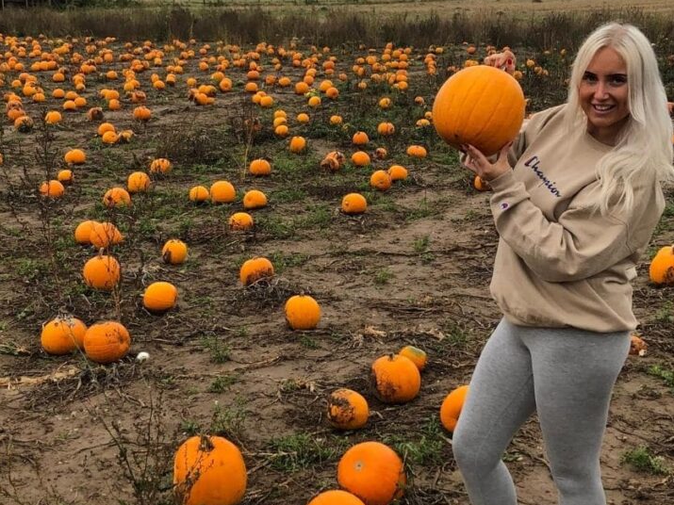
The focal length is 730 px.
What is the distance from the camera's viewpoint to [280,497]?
3.30m

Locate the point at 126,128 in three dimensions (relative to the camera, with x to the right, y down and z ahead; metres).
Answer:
(-3.19, -1.88, 10.96)

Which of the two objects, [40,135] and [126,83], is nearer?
[40,135]

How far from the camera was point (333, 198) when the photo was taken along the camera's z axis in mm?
7865

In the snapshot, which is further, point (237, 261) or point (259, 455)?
point (237, 261)

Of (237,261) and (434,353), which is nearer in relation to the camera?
(434,353)

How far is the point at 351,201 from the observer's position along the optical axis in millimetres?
7326

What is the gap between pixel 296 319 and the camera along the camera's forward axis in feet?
16.1

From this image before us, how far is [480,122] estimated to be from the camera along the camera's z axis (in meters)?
2.56

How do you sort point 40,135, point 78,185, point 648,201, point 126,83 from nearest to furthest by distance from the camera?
point 648,201
point 78,185
point 40,135
point 126,83

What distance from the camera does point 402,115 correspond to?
37.4 feet

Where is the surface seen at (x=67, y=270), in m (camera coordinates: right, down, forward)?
(-2.15, 0.15, 5.75)

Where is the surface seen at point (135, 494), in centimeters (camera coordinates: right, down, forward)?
(-73, 88, 260)

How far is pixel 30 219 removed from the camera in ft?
23.2

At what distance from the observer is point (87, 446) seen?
3.63 m

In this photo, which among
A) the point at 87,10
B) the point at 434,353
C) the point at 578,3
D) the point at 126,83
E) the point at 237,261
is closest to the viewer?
the point at 434,353

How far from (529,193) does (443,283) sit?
133 inches

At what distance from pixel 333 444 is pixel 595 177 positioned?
2014mm

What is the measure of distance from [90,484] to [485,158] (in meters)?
2.33

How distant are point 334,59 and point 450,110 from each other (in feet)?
48.9

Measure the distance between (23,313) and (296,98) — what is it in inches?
346

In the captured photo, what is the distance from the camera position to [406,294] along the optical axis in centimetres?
559

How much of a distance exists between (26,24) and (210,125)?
1430 centimetres
